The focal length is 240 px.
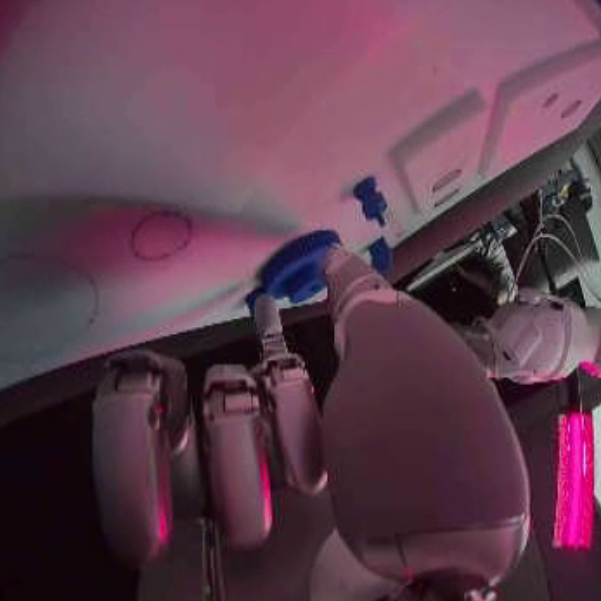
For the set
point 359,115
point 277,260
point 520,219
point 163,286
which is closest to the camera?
point 359,115

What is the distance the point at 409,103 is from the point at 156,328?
0.550 feet

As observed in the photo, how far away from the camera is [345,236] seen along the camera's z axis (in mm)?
175

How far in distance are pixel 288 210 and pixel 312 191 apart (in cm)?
1.4

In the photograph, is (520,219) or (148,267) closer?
(148,267)

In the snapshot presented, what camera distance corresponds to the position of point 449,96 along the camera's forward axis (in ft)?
0.252

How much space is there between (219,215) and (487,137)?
0.521 feet

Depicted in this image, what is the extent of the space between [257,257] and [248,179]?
5.8 centimetres

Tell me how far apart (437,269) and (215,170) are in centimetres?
162.0

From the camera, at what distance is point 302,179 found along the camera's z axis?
9.8 centimetres

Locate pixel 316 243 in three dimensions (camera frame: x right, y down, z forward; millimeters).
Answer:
(9, -28, 142)

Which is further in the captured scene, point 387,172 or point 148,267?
point 387,172

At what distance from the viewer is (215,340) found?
256 millimetres

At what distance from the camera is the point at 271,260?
151 mm

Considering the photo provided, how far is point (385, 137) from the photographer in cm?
9.3

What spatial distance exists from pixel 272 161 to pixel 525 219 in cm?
93.1

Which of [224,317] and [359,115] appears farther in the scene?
[224,317]

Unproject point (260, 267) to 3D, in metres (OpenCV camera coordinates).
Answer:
(-0.026, -0.017, 0.152)

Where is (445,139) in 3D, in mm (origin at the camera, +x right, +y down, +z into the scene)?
(70, -68, 94)

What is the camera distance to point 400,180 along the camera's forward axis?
13.2cm

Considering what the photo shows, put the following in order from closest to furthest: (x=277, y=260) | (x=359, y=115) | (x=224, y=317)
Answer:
(x=359, y=115), (x=277, y=260), (x=224, y=317)

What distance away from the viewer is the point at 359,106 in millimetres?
72

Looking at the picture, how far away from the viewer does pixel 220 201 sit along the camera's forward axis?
0.086 m
